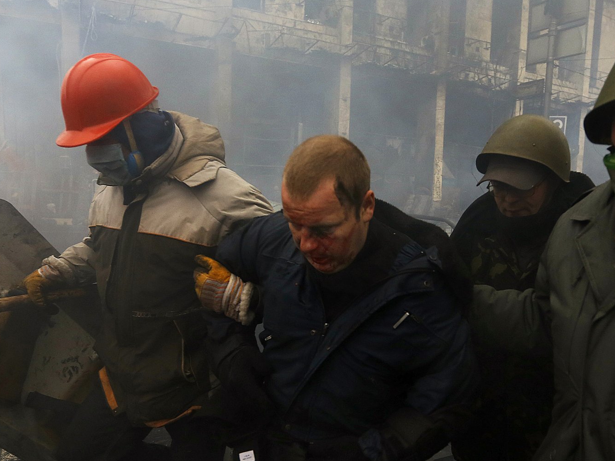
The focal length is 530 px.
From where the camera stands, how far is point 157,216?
2.73 m

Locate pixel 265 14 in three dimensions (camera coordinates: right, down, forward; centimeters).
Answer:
(-156, -872, 2294)

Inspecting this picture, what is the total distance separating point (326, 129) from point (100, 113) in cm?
2244

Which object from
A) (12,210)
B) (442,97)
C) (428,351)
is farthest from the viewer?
(442,97)

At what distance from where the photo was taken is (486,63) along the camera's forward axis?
26890 millimetres

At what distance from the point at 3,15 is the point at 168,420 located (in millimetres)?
21852

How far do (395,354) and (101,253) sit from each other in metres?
1.77

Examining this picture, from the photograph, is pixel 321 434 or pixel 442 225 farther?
pixel 442 225

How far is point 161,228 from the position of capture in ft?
8.85

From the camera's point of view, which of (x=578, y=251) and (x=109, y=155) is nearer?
(x=578, y=251)

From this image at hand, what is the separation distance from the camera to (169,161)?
9.21 feet

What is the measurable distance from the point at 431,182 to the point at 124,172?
24.1m

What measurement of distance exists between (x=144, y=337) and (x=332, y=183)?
1.39 meters

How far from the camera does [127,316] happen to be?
8.88 feet

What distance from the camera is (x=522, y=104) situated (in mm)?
29722

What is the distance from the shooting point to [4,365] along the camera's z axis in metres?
3.27

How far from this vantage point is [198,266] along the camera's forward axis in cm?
268

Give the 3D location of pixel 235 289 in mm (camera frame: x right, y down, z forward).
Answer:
(-301, 257, 2333)

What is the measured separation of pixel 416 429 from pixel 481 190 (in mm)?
27040

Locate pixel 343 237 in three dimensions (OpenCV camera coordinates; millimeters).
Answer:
(132, 28, 1884)

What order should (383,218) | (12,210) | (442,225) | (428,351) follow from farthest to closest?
1. (442,225)
2. (12,210)
3. (383,218)
4. (428,351)

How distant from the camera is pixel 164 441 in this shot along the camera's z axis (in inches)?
184

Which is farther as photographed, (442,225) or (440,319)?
(442,225)
